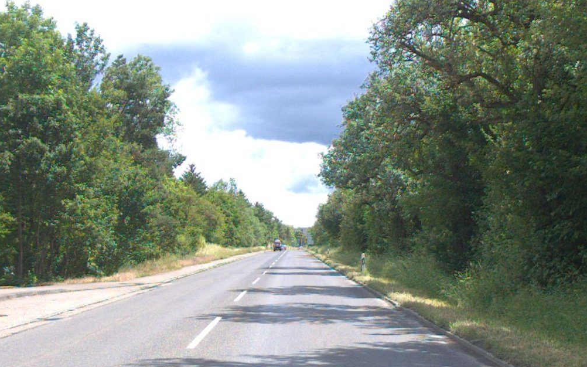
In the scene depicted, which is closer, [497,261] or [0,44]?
[497,261]

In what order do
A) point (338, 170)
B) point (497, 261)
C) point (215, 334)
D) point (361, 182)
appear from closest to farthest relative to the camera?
1. point (215, 334)
2. point (497, 261)
3. point (361, 182)
4. point (338, 170)

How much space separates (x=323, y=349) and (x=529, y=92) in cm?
909

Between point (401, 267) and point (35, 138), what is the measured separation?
17.3 metres

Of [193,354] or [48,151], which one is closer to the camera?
[193,354]

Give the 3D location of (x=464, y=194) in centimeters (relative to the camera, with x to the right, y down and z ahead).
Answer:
(571, 35, 3137)

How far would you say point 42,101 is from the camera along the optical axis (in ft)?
138

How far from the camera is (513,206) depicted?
86.4ft

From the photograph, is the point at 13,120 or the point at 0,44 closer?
the point at 13,120

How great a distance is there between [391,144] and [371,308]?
12.4 meters

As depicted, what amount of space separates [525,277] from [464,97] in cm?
524

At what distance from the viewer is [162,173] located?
56.9 m

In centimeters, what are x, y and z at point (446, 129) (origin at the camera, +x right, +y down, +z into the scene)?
(501, -166, 3089)

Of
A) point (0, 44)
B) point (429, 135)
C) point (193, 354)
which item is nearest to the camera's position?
point (193, 354)

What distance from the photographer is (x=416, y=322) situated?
19.2m

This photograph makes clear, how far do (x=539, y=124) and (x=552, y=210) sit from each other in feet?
9.03

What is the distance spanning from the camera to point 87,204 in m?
42.1

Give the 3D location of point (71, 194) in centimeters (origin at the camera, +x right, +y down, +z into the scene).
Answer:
(-1016, 50, 4365)

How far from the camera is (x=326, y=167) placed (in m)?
64.1

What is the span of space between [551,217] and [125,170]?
28358 mm

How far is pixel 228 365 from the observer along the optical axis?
39.7ft

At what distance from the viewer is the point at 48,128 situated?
139ft

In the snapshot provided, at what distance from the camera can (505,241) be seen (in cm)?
2362
